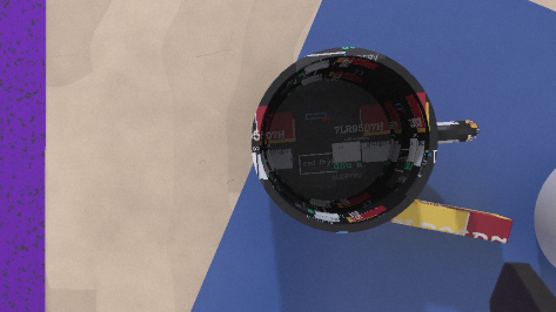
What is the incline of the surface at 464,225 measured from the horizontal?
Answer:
0 degrees.
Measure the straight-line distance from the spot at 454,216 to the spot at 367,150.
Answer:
0.06 m.
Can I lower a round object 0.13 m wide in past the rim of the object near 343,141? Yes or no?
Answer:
No.
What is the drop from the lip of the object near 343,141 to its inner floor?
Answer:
0.09 m.
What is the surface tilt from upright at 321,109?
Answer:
90 degrees.
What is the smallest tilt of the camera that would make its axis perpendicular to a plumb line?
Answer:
89 degrees.
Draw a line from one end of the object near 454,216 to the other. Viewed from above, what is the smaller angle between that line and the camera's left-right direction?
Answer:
11 degrees.
